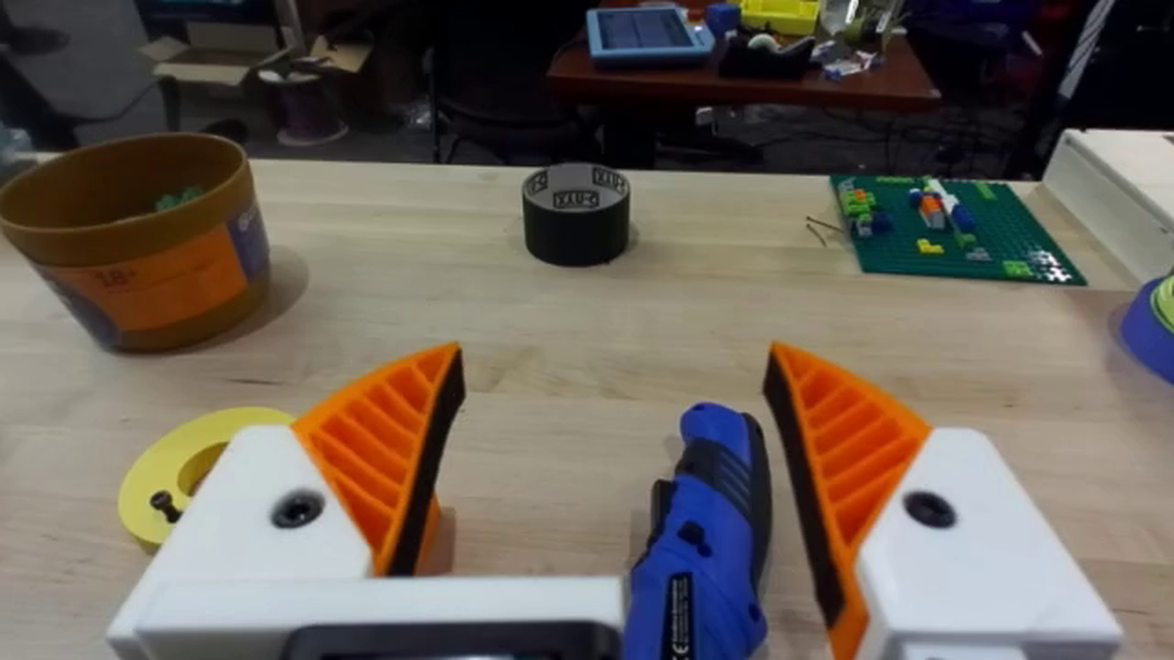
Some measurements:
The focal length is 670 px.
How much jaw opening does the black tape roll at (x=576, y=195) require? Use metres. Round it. 0.08
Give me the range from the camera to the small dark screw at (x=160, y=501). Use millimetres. 312
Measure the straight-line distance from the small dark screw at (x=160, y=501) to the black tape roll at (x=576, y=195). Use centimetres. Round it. 34
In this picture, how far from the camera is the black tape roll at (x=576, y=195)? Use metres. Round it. 0.53
